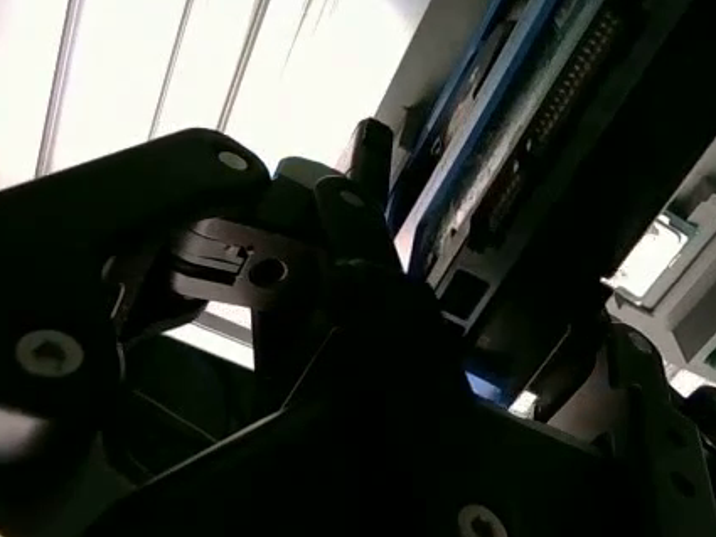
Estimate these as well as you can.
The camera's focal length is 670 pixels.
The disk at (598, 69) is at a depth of 8 centimetres.
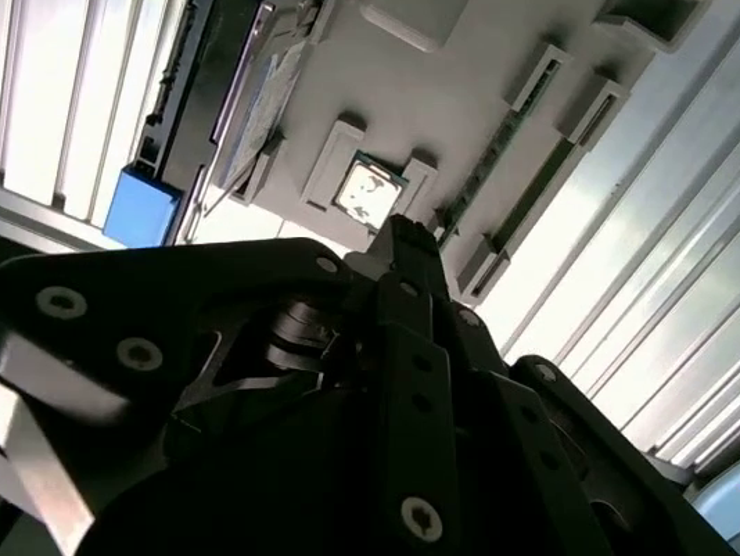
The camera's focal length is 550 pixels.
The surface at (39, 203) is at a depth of 36 centimetres.
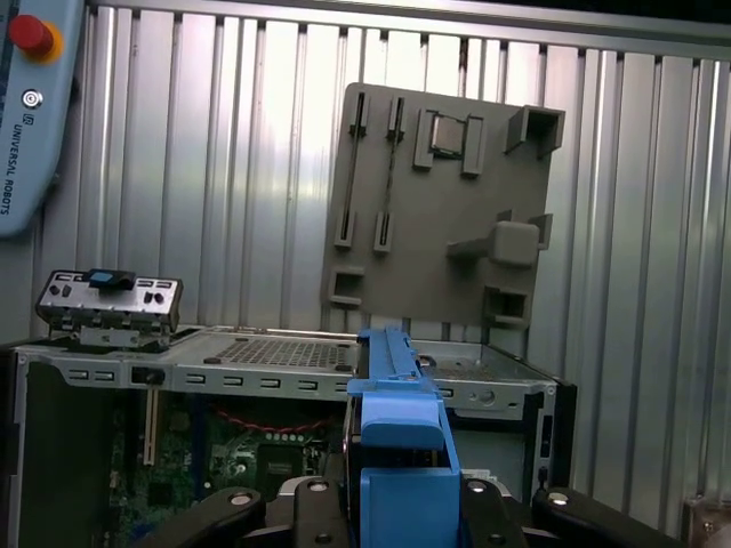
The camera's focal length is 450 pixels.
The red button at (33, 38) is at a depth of 37 centimetres.
